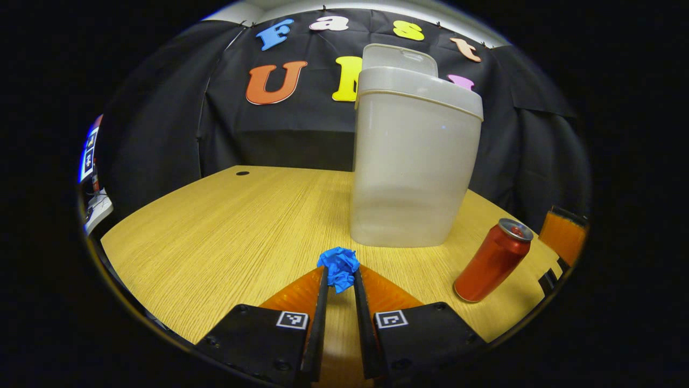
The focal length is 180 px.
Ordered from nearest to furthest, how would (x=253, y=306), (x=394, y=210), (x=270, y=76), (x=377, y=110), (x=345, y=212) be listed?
(x=253, y=306) → (x=377, y=110) → (x=394, y=210) → (x=345, y=212) → (x=270, y=76)

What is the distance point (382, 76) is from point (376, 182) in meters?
0.15

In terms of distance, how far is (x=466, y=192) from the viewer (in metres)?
0.56

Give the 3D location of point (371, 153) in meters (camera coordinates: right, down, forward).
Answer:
(0.035, -0.061, 0.201)

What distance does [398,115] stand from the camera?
6.73 inches

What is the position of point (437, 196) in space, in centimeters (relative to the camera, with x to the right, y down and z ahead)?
(13.1, -0.1, 21.4)

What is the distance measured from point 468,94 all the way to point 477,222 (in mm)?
344

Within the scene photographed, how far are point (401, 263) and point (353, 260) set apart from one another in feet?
0.40

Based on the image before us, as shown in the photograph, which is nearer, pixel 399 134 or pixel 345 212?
pixel 399 134

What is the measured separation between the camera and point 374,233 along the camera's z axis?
0.812ft

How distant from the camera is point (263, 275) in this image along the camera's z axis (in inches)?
6.94

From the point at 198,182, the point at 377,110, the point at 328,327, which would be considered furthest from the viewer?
the point at 198,182

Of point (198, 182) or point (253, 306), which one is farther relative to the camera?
point (198, 182)

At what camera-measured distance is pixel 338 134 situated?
65.0 centimetres

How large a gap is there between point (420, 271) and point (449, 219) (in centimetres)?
10.3

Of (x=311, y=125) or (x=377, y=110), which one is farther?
(x=311, y=125)

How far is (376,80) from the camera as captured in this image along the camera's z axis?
157mm

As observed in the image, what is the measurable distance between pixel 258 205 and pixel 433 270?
1.183ft

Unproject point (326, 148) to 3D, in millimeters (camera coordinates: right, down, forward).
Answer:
(-67, -228, 673)

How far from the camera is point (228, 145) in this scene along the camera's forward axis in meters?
0.65

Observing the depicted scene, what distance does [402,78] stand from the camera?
0.15m

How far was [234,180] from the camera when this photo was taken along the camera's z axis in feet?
1.57

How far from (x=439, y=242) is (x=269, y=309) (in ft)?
0.92
